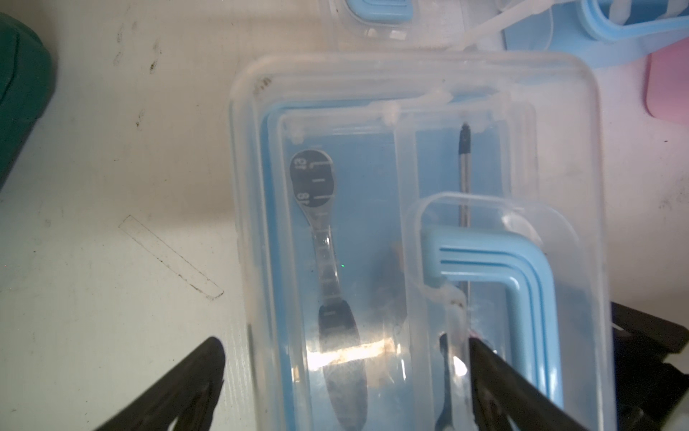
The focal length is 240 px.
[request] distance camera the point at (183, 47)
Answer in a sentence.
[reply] Looking through the camera, the point at (183, 47) is about 0.192 m away.
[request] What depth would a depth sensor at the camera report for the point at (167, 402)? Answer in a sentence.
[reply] The range from the camera to the point at (167, 402) is 0.066 m.
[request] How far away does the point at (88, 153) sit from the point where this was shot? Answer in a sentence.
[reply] Along the camera's viewing axis, the point at (88, 153) is 0.184 m out.
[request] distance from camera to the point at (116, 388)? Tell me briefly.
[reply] The scene depth at the point at (116, 388) is 0.186 m.
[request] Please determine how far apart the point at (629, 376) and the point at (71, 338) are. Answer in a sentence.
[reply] The segment joining the point at (629, 376) and the point at (71, 338) has a length of 0.442 m.
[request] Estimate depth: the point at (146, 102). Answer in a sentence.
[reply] The camera sees the point at (146, 102) at a depth of 0.189 m.
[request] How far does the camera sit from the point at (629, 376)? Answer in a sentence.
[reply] From the lens, the point at (629, 376) is about 0.196 m away.
